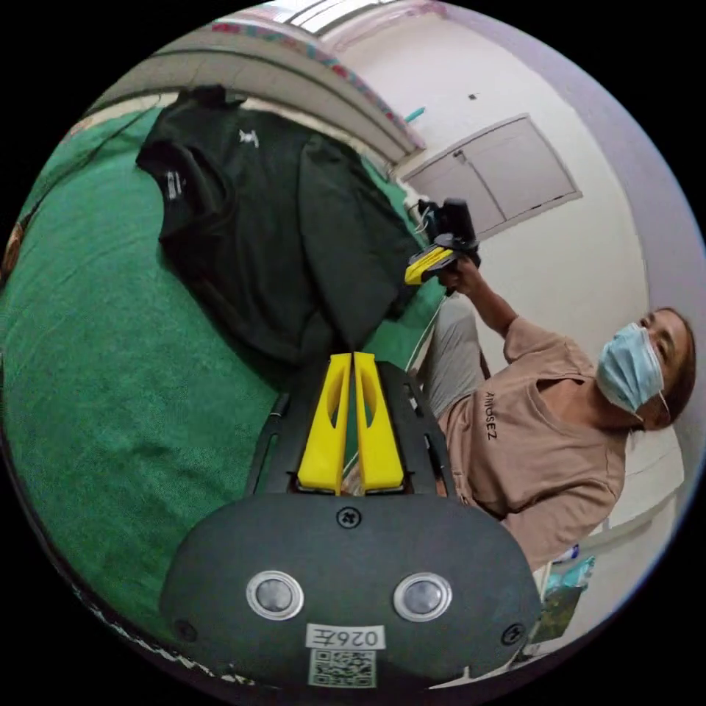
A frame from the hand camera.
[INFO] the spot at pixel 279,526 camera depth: 0.04 m
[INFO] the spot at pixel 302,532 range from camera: 0.04 m
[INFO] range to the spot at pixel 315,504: 0.05 m
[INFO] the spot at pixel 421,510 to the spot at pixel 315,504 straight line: 0.03 m
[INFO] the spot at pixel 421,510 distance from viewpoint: 0.05 m
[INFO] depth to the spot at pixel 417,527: 0.04 m
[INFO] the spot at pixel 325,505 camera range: 0.05 m
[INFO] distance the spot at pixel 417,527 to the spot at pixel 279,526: 0.04 m
